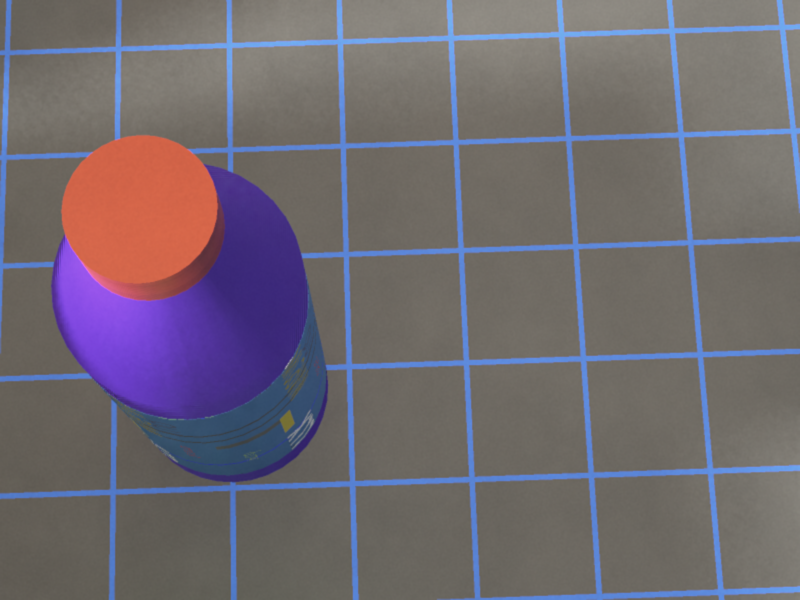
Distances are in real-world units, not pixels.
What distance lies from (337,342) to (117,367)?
14.1 centimetres

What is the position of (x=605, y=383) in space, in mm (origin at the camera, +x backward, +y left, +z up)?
(-464, -62, -25)

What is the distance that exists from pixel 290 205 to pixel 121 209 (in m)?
0.184

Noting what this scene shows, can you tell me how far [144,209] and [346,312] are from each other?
0.584 feet

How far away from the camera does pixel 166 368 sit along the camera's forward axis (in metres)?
0.329

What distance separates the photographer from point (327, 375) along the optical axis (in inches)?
18.30

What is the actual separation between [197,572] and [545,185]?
0.520 feet

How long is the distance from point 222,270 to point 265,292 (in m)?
0.018

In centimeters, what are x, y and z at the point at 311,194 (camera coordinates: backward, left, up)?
(-48.0, 2.8, 3.3)

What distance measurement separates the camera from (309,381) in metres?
0.402

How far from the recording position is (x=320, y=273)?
1.552ft

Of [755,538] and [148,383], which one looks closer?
[148,383]

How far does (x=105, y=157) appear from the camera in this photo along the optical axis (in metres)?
0.299

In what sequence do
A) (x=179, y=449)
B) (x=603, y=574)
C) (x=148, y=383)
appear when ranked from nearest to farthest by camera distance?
(x=148, y=383), (x=179, y=449), (x=603, y=574)

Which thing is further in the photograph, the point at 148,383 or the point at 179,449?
the point at 179,449

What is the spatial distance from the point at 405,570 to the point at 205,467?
0.068 m

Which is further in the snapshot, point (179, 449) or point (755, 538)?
point (755, 538)

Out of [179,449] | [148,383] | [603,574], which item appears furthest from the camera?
[603,574]

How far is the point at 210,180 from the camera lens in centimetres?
29.8

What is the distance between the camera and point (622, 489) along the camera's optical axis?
456 millimetres

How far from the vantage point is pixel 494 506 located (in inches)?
17.91

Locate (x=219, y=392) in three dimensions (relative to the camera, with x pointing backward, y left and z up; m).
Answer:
(-0.339, 0.040, -0.020)

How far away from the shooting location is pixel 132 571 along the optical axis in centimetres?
45.0
